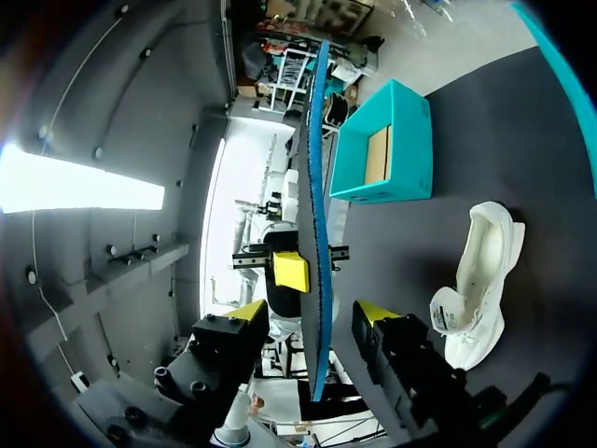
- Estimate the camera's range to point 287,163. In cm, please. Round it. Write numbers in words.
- Four hundred fifty-three centimetres.
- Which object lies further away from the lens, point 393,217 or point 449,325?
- Point 393,217.
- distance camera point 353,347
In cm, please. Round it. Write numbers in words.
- Sixty-three centimetres.
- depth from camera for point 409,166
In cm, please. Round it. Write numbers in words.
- Thirty-eight centimetres.
